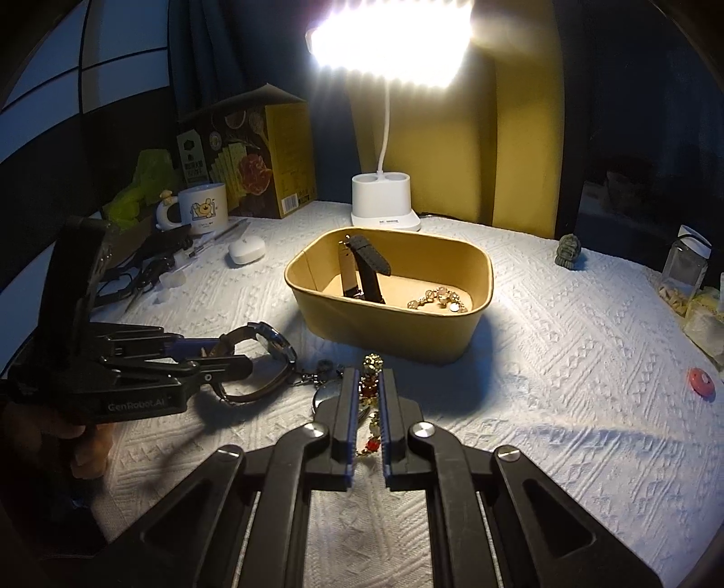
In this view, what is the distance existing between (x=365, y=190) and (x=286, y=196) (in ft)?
0.534

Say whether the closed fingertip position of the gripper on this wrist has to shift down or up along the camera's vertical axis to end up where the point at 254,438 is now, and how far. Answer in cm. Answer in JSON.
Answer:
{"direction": "down", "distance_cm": 5.7}

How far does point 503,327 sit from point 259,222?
43.6 cm

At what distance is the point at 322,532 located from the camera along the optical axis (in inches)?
4.49

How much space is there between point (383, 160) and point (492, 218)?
20.8 cm

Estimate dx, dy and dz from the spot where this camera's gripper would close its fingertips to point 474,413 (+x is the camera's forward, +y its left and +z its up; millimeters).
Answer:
(40, -73, -39)

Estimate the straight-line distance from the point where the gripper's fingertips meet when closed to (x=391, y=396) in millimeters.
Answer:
31

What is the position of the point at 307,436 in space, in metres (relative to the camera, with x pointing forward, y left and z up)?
(0.075, 0.018, -0.040)

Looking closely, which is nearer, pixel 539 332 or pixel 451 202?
pixel 539 332

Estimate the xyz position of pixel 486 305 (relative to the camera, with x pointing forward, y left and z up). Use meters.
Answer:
(0.172, -0.080, -0.002)

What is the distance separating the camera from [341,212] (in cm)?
47.9

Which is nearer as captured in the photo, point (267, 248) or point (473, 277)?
point (473, 277)

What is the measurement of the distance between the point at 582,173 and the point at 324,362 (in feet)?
1.664

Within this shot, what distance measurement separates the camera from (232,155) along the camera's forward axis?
0.421 meters

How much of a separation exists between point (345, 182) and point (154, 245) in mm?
389

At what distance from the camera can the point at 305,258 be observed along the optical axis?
25.2 cm

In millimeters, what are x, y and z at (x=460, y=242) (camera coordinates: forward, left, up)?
(248, -89, 57)

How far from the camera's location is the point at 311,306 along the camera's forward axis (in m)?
0.210

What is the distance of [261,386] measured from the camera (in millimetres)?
198

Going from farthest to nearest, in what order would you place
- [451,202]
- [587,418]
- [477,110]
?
[451,202], [477,110], [587,418]

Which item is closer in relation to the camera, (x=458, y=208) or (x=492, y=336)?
(x=492, y=336)

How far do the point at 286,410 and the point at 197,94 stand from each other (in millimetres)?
750

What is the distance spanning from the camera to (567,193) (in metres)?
0.354

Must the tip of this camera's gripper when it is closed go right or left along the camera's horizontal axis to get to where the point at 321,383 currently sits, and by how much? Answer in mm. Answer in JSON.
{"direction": "left", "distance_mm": 34}

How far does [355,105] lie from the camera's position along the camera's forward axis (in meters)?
0.409

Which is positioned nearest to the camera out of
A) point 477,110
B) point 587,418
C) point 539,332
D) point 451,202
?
point 587,418

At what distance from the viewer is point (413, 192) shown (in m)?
0.441
